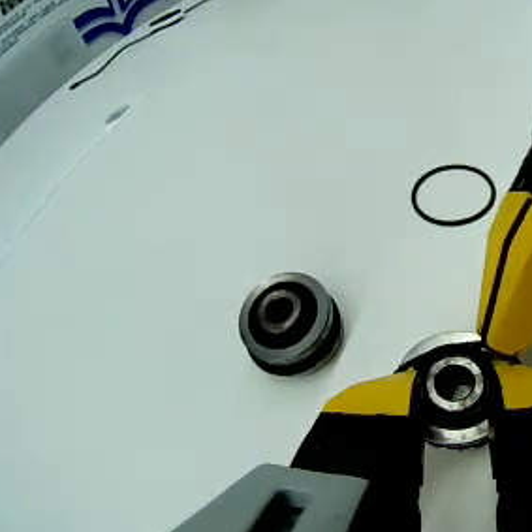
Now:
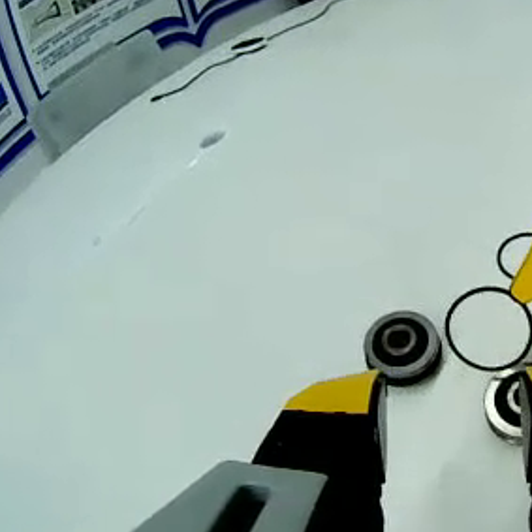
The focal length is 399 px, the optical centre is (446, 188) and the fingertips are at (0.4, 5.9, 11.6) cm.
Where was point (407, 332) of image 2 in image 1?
[289, 300]
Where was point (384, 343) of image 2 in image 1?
[261, 316]
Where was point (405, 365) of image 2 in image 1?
[288, 346]
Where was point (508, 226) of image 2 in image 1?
[428, 163]
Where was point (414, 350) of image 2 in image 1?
[298, 324]
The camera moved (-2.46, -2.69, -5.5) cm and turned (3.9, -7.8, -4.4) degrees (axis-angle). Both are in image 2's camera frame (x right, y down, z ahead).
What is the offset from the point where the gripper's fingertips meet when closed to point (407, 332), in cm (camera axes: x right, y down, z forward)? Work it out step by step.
In image 1: (289, 300)
Lens distortion: too large to triangulate
Estimated depth ≈ 20.8 cm
Right of the camera ≈ -2.2 cm
Down from the camera ≈ 7.9 cm
From the fingertips = (right, down, depth) − fingertips = (-2.2, 7.9, 20.8) − (0.4, 5.9, 11.6) = (-2.6, 2.0, 9.2) cm
If I closed now, would that point be between the fingertips? no
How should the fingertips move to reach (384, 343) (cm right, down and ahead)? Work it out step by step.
In image 1: (261, 316)
Lens distortion: too large to triangulate
Estimated depth ≈ 20.3 cm
Right of the camera ≈ -3.4 cm
Down from the camera ≈ 8.4 cm
From the fingertips = (right, down, depth) − fingertips = (-3.4, 8.4, 20.3) − (0.4, 5.9, 11.6) = (-3.8, 2.5, 8.7) cm
If I closed now, would that point be between the fingertips? no
